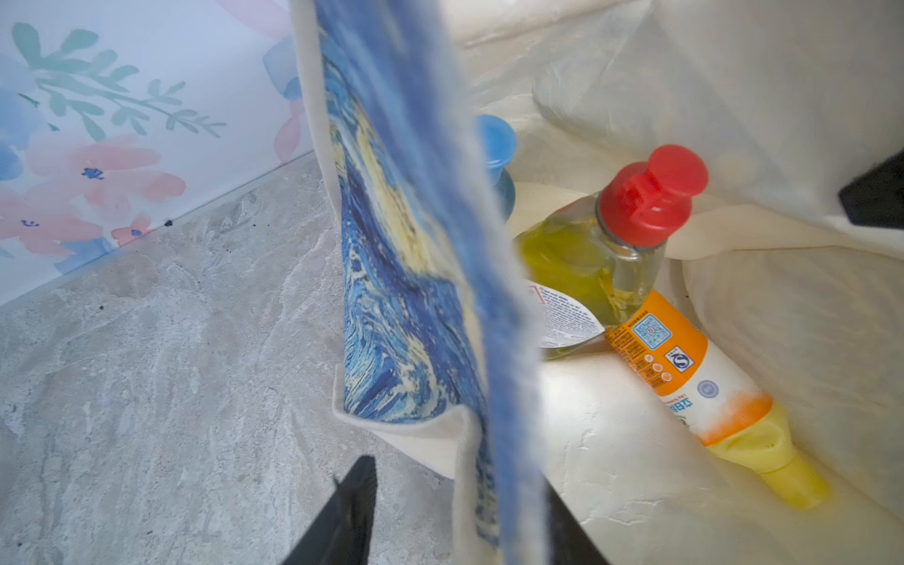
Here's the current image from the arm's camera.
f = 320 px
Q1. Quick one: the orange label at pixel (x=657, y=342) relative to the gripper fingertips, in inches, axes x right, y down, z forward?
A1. (6.2, -0.5, 5.5)

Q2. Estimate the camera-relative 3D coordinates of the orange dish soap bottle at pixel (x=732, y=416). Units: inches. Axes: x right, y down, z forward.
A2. (7.8, 3.3, 8.6)

